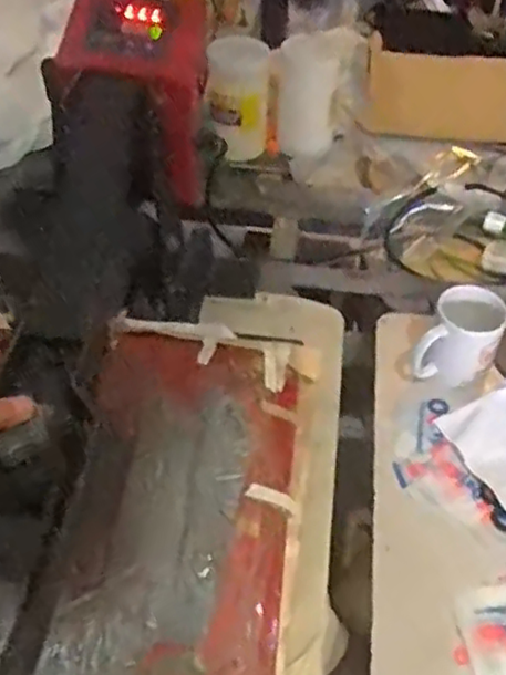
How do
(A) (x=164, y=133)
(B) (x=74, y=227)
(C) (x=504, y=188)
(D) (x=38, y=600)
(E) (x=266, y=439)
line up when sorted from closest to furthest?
(D) (x=38, y=600) < (E) (x=266, y=439) < (A) (x=164, y=133) < (B) (x=74, y=227) < (C) (x=504, y=188)

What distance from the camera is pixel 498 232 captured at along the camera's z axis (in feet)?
3.621

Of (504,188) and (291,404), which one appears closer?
(291,404)

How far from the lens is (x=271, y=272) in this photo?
1010 millimetres

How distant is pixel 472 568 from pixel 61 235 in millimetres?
661

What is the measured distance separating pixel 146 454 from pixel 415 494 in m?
0.330

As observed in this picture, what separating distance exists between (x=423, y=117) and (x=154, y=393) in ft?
2.940

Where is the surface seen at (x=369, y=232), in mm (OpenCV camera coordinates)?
(172, -155, 1096)

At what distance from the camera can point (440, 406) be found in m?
0.862

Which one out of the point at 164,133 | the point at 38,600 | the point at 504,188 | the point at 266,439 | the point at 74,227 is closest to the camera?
the point at 38,600

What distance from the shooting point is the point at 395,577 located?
2.372 ft

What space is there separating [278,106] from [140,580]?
79.2cm

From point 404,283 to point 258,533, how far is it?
1.970ft

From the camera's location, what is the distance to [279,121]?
1.120m

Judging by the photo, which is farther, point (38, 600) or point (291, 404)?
point (291, 404)

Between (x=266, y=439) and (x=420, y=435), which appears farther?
(x=420, y=435)

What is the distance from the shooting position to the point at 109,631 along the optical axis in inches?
20.25

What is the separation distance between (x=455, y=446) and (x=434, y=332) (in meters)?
0.131

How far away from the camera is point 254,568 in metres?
0.552

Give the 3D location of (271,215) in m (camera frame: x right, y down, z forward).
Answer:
(0.030, -0.190, 1.161)

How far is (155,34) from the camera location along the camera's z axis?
72.8cm

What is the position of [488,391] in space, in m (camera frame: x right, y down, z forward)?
(0.274, 0.062, 0.854)

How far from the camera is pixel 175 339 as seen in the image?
684 mm
